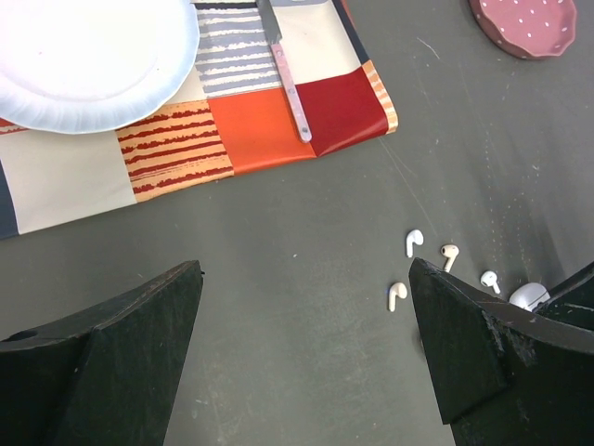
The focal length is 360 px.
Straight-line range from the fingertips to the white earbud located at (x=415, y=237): 29 cm.
